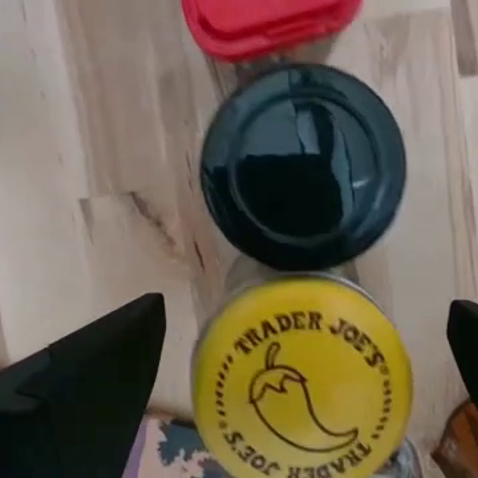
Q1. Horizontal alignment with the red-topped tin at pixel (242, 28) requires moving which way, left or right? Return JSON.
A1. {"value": "left"}

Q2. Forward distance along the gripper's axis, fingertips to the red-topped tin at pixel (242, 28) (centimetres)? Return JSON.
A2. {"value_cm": 2.7}

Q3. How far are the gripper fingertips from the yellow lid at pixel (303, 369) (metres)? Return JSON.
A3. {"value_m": 0.022}

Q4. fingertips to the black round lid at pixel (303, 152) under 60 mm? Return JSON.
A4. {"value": true}

